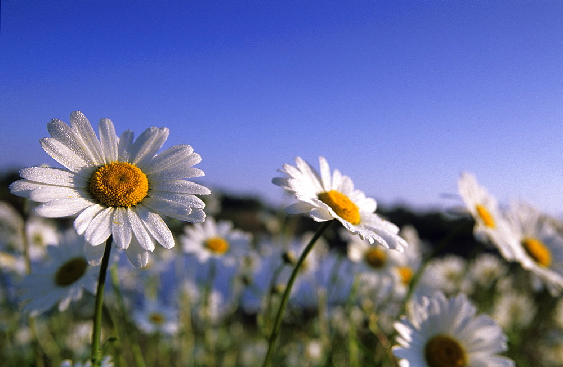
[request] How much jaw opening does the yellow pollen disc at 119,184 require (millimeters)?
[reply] 17 millimeters
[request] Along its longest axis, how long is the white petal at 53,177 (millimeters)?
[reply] 18 millimeters
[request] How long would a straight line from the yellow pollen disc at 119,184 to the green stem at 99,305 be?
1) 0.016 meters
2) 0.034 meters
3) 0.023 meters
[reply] 2)
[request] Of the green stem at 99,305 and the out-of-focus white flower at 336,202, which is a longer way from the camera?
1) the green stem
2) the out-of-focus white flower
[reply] 2)
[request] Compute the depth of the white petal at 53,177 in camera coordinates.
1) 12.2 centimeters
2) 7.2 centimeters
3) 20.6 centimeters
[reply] 1)
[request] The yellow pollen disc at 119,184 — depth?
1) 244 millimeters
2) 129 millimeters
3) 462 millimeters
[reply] 2)
